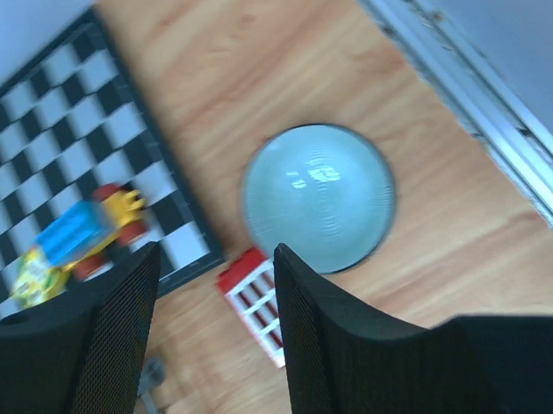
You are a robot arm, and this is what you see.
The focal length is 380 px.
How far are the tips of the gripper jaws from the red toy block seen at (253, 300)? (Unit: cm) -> 20.5 centimeters
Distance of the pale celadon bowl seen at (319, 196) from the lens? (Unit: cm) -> 29.4 centimeters
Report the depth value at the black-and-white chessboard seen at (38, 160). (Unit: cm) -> 43.8 centimeters
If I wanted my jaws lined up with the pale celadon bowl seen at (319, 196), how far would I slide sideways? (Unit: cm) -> right: 7.4 centimeters
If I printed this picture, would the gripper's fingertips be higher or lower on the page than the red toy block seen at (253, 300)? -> higher
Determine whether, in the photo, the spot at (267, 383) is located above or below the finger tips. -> below
